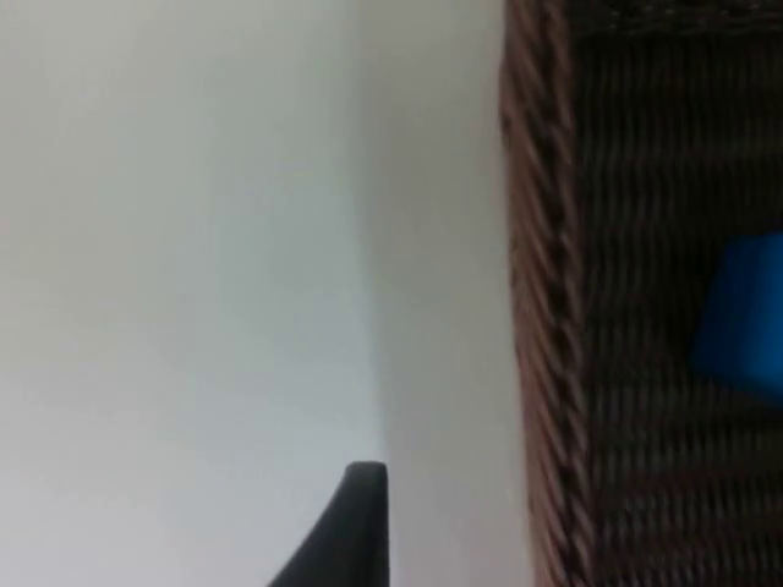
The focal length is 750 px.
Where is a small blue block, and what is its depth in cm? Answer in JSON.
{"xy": [738, 349], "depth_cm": 25.0}
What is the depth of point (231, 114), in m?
0.247
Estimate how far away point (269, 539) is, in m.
0.256
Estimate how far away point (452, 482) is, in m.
0.271
